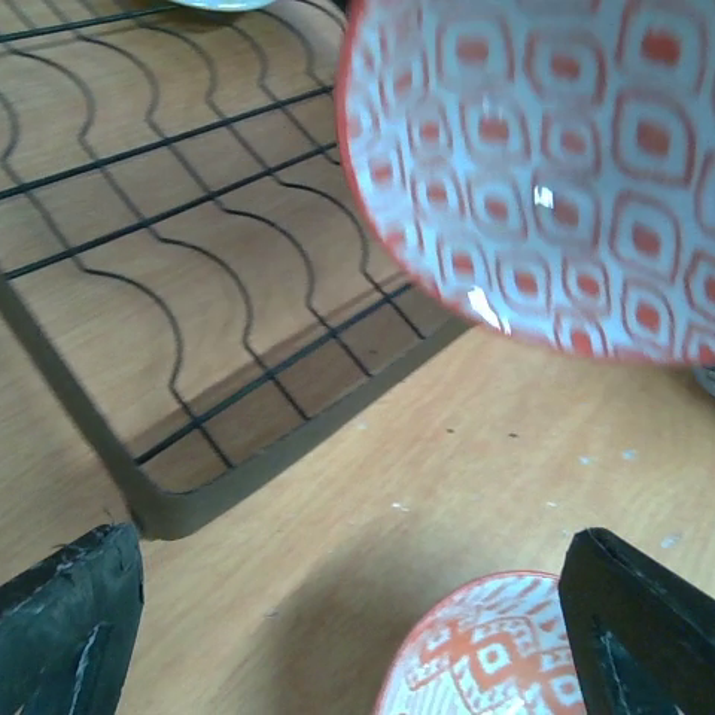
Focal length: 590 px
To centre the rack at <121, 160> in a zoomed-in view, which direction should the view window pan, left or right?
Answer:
left
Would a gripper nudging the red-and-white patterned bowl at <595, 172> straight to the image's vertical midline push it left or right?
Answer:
left
